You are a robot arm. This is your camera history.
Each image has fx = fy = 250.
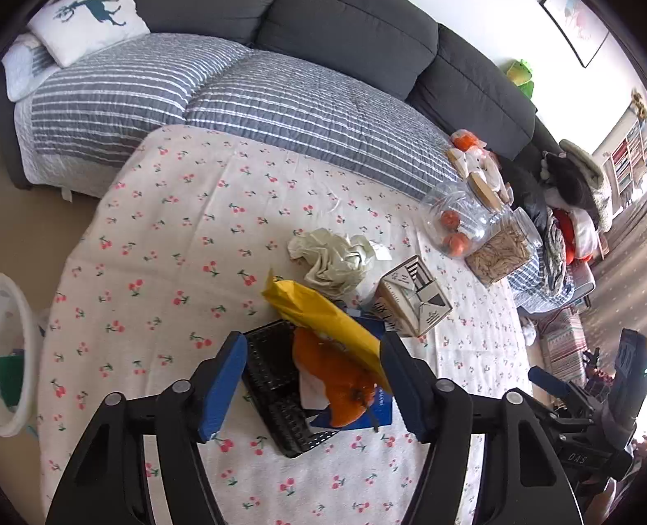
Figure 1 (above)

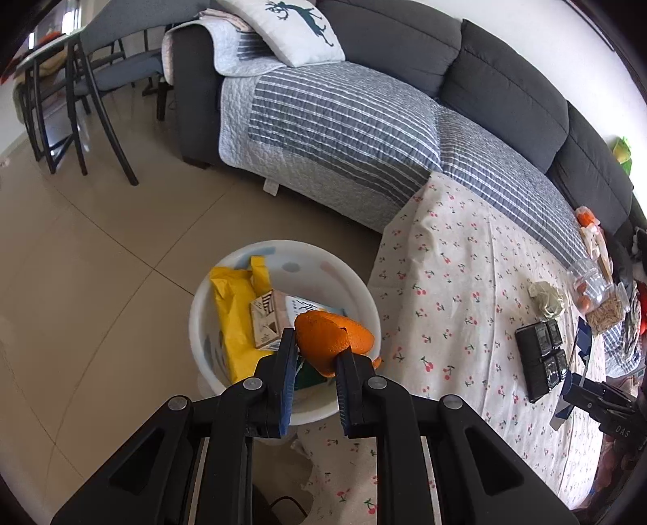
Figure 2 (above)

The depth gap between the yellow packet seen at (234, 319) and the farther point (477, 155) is 23.0 centimeters.
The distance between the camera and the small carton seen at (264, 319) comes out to 20.7 centimeters.
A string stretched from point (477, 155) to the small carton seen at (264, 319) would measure 56.4 centimeters.
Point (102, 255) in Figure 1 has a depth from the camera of 17.0 centimeters.
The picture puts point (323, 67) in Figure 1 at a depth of 60.4 centimeters.
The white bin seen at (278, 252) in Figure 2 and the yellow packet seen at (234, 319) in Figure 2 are 9.1 centimeters apart.
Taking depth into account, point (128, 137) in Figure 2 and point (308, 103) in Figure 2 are 94.9 centimeters apart.
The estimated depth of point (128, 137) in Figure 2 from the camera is 76.9 centimeters.
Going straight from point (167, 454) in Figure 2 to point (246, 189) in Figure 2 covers 75.8 centimeters.
